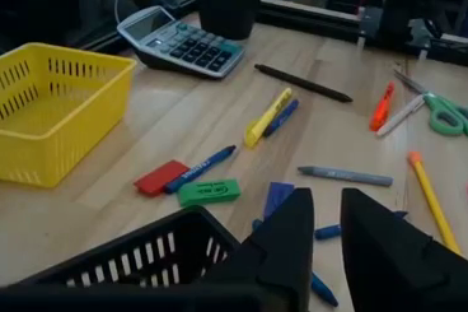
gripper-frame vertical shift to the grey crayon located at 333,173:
104 mm down.
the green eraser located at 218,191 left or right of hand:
Left.
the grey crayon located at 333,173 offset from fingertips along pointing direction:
250 mm.
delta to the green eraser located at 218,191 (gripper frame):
74 mm to the left; 99 mm down; 205 mm forward.
